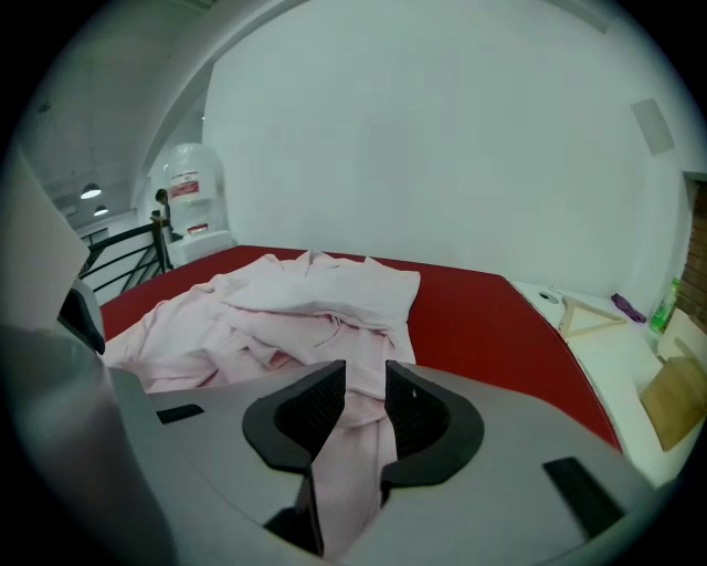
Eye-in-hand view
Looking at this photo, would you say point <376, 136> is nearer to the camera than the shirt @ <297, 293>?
Nope
